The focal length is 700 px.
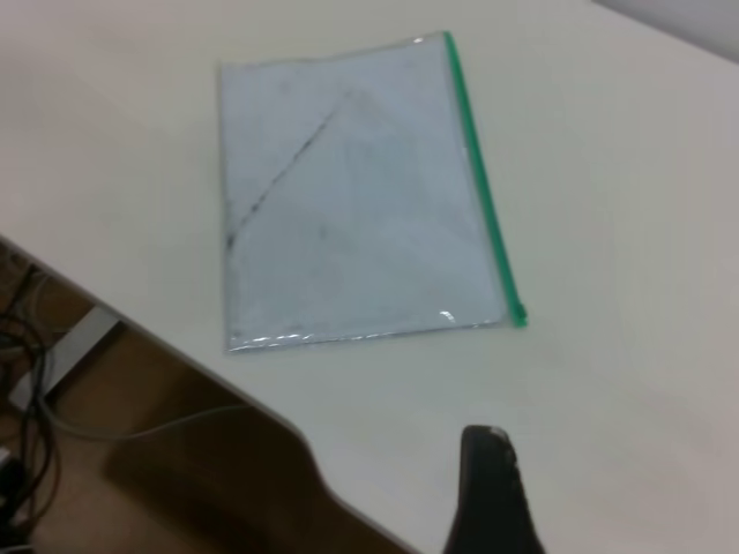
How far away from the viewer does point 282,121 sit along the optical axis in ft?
2.094

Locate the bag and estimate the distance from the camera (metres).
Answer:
(357, 195), 0.600 metres

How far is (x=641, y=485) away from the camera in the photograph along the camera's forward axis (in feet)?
1.598

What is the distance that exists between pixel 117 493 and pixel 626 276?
95.1cm

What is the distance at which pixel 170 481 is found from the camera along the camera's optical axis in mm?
1202

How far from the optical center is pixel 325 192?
0.600 meters

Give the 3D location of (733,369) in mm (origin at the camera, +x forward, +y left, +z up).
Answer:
(534, -279, -66)

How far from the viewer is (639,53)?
0.704m

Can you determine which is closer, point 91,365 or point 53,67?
point 53,67

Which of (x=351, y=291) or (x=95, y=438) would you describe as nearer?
(x=351, y=291)

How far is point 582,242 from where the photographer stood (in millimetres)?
587

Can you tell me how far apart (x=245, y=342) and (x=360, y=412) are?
0.102 m

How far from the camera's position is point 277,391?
1.666 ft

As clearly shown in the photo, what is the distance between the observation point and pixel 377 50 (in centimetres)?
68.9

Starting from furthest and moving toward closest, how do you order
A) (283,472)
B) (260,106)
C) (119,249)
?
1. (283,472)
2. (260,106)
3. (119,249)

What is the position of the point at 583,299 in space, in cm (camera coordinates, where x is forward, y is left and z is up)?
(55.9, -17.4, -1.3)

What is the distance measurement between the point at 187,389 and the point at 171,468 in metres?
0.144

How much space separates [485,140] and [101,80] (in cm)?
35.9
